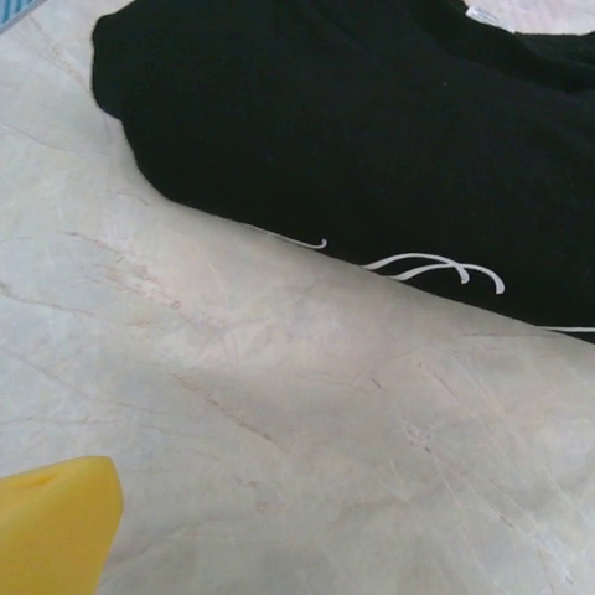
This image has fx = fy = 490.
Query: The black cloth near (560,182) is the target. How far do I shift sideways and vertically to align? Use cm. Positive means left and up.
Result: [-6.7, 3.6]
Query: how far till the fingertips are even with the black cloth near (560,182)
Use cm.
Result: 9.4
